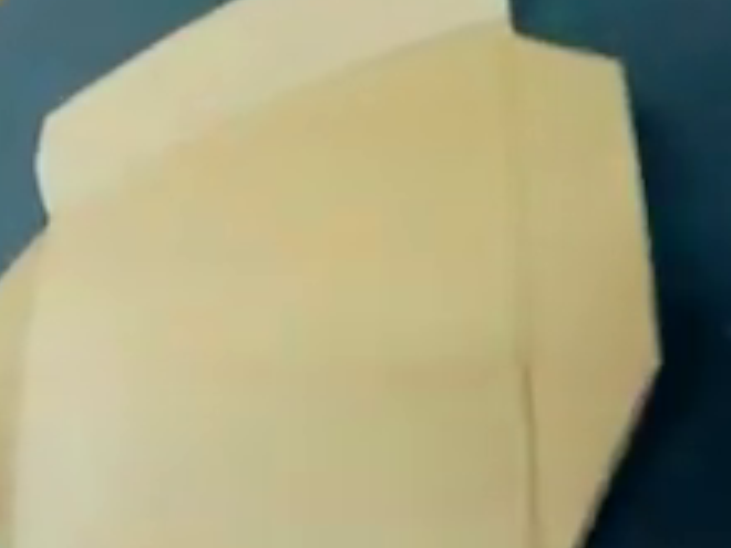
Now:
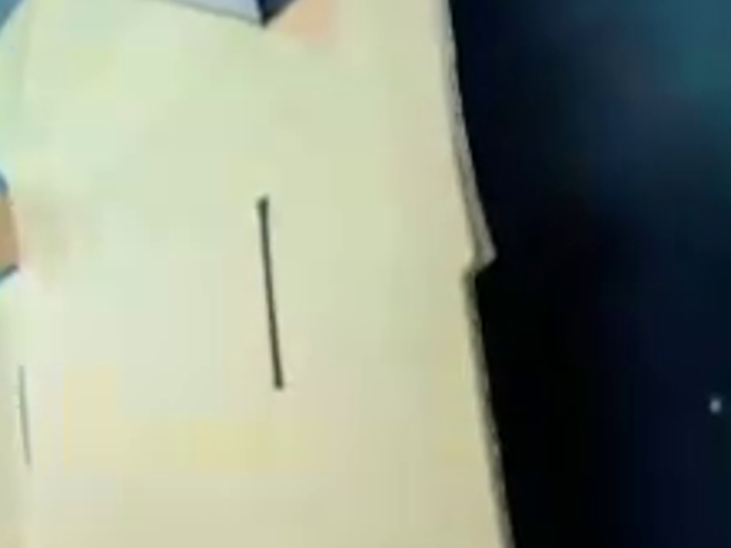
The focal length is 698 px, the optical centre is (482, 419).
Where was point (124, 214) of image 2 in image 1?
out of view
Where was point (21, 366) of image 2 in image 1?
out of view
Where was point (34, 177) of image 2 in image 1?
out of view
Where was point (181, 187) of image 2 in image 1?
out of view
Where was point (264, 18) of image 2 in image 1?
out of view
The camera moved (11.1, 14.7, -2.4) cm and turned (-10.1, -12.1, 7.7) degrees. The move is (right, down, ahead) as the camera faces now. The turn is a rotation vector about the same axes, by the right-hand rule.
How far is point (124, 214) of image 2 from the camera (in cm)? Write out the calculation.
Match in image 1: out of view, so can't triangulate
Depth ~ 19.1 cm
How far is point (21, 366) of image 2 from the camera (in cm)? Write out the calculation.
Match in image 1: out of view, so can't triangulate
Depth ~ 25.8 cm
